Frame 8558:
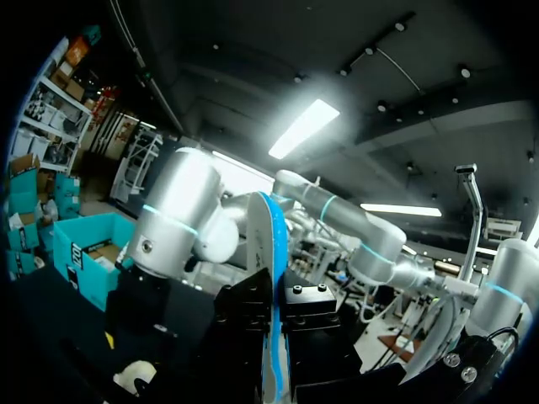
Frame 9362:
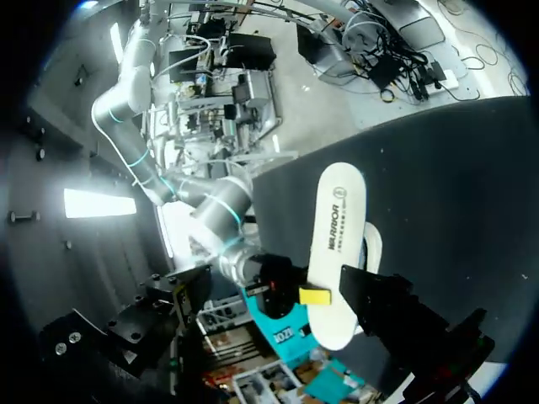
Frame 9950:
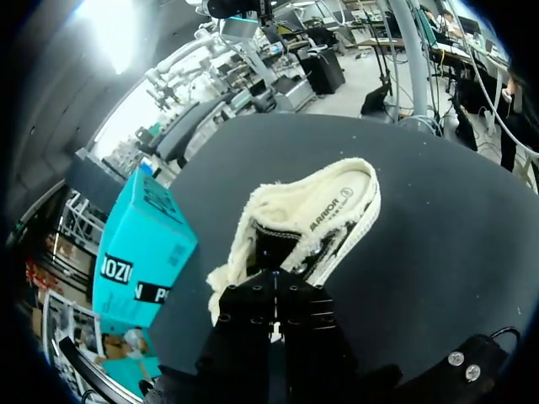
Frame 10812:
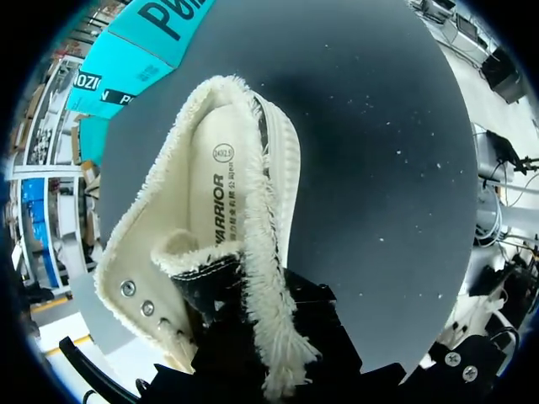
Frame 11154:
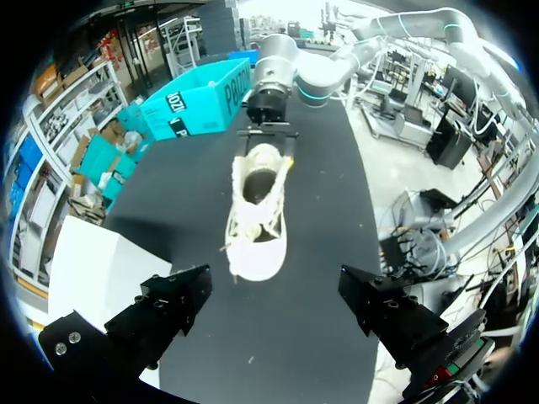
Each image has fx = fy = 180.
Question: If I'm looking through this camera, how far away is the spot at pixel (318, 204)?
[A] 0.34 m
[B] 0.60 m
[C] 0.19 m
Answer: [A] 0.34 m

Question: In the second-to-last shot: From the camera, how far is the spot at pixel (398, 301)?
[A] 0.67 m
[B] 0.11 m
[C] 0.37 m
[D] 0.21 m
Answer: [B] 0.11 m

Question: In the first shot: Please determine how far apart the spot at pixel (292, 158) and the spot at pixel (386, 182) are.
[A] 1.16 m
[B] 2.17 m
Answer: [B] 2.17 m

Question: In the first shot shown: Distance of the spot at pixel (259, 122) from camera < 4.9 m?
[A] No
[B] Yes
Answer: [B] Yes

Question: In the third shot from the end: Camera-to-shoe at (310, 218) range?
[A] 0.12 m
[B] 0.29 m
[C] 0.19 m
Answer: [C] 0.19 m

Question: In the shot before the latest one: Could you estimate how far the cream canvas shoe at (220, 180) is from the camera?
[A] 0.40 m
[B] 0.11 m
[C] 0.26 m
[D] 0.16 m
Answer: [B] 0.11 m

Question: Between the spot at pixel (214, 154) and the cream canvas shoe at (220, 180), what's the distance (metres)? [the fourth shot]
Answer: 0.02 m

